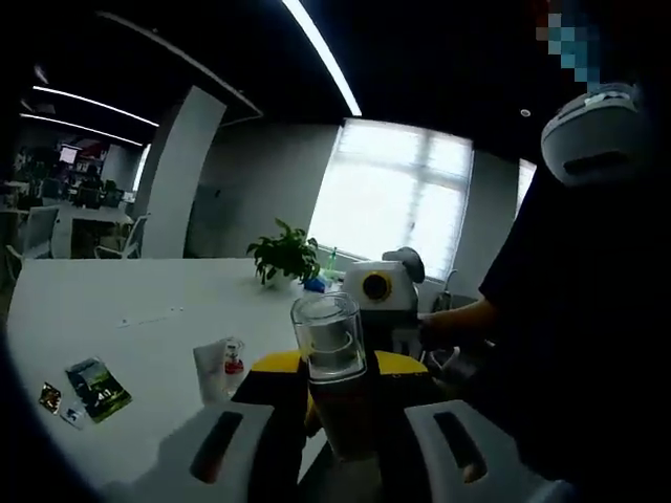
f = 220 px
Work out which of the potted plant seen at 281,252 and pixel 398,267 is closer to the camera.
pixel 398,267
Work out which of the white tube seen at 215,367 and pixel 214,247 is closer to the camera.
white tube seen at 215,367
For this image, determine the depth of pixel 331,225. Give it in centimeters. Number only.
271.7
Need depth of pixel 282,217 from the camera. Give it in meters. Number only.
2.863
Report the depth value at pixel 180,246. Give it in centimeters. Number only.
256.7
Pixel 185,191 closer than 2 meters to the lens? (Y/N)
N.
